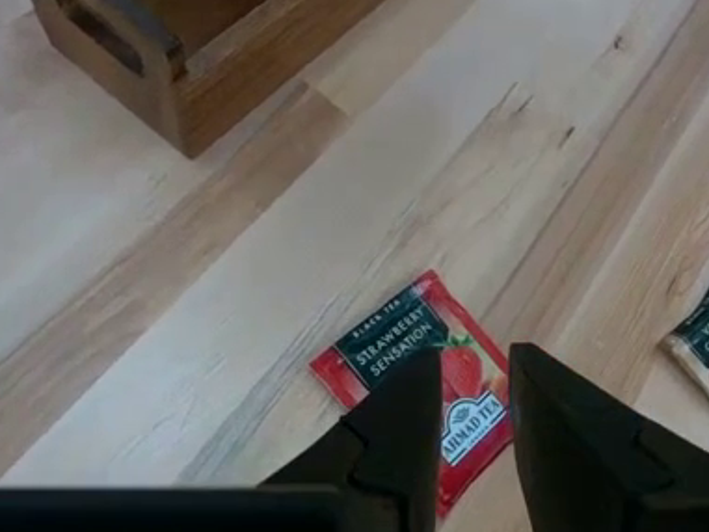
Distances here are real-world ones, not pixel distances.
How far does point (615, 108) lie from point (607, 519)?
0.961ft

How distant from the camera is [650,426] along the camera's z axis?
6.9 cm

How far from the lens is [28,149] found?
249 mm

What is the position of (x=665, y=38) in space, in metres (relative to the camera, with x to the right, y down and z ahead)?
(0.181, -0.133, 0.332)

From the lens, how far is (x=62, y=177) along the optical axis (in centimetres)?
24.7

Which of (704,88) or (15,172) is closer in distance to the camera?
(15,172)

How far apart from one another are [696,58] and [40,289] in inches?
13.88

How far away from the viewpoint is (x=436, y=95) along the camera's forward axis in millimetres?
290

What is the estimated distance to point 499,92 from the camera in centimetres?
29.8

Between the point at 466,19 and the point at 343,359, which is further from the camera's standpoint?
the point at 466,19

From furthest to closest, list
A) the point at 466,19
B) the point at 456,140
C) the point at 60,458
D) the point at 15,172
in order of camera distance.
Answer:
the point at 466,19 > the point at 456,140 > the point at 15,172 > the point at 60,458

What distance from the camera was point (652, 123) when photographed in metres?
0.308

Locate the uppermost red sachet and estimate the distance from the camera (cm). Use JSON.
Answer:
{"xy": [460, 371], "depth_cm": 24.1}

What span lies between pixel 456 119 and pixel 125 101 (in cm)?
14.5

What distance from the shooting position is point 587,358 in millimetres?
256

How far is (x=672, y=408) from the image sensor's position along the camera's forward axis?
0.833ft

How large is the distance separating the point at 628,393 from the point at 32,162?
0.859 feet

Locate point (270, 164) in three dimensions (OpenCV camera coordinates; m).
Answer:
(-0.035, -0.043, 0.263)
